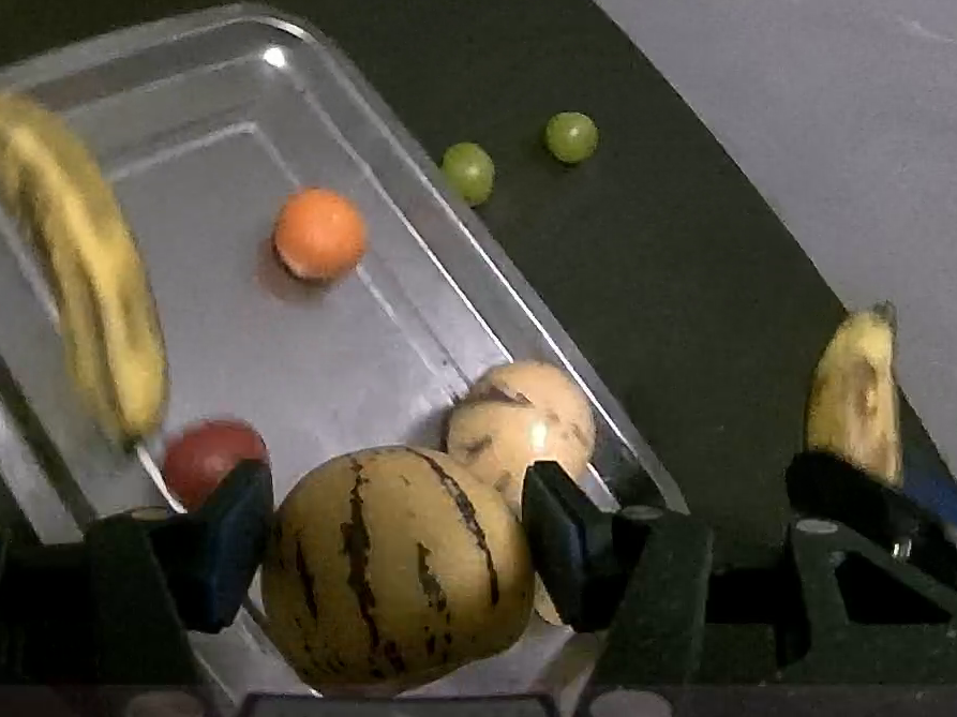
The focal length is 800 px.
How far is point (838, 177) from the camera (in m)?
0.447
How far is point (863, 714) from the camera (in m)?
0.050
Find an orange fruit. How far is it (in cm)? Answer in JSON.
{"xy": [320, 228], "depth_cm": 28.2}
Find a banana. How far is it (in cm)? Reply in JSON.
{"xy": [28, 157], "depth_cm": 23.6}
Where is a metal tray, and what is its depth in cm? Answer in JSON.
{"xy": [213, 113], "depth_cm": 31.9}
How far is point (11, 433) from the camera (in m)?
0.210
